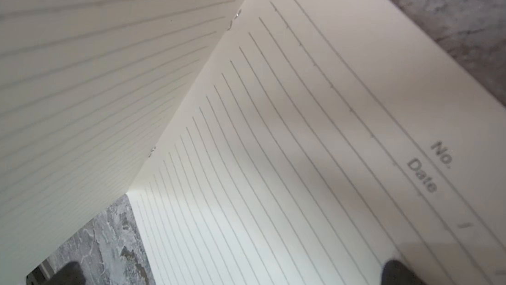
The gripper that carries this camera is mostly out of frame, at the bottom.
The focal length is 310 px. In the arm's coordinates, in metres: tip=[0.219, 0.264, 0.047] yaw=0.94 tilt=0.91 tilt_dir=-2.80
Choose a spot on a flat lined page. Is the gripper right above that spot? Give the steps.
Flat lined page: pixel (289, 167)
Going straight down, the gripper lands at: (308, 244)
Gap right in the image ≈ -0.008 m
Gap up in the image ≈ 0.026 m
Image right, in the arm's axes = (cos(yaw), sin(yaw)) = (cos(0.94), sin(0.94)) = (0.590, 0.808)
Image up, in the arm's axes = (-sin(yaw), cos(yaw)) = (-0.808, 0.590)
Move = gap right × image right + gap up × image up = -0.008 × (0.590, 0.808) + 0.026 × (-0.808, 0.590) = (-0.026, 0.009) m
Target = tip + move = (0.219, 0.264) + (-0.026, 0.009) = (0.193, 0.273) m
Distance to move = √((-0.026)² + 0.009²) = 0.028 m
Lined up (within 0.02 m)? 0.028 ≥ 0.02, so no
